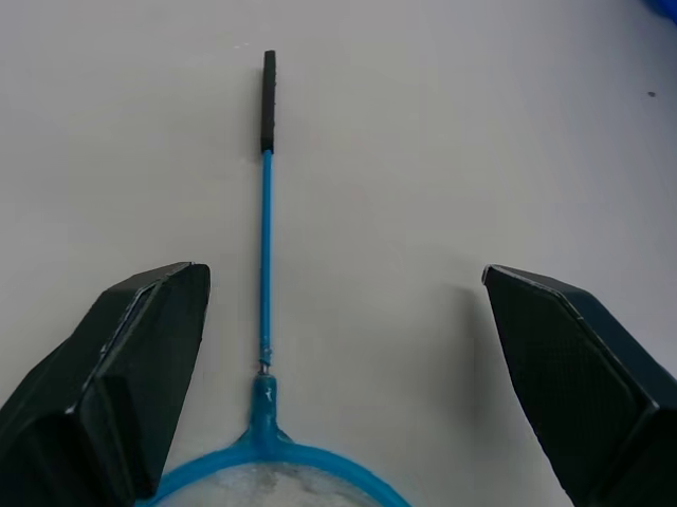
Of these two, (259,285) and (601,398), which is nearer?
(601,398)

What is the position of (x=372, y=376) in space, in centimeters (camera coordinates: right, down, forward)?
(0.8, 2.9, 9.6)

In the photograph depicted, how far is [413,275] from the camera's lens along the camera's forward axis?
108 millimetres

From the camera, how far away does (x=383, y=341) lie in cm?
10.0

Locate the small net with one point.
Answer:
(264, 285)

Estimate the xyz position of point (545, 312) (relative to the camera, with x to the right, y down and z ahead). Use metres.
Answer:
(0.038, 0.011, 0.075)

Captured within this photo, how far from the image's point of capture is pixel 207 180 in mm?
112

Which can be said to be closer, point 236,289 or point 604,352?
point 604,352

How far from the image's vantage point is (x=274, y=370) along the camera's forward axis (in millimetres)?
95

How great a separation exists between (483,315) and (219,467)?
7.1cm

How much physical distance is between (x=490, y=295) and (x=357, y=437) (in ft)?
0.142

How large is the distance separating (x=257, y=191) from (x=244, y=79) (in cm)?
3.9

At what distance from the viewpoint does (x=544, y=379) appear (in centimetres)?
7.5

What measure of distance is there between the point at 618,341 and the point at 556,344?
0.010 meters

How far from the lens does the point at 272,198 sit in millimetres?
112

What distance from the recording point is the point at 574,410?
0.066 m

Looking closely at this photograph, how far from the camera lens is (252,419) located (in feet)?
0.297

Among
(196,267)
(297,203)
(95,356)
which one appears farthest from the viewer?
(297,203)
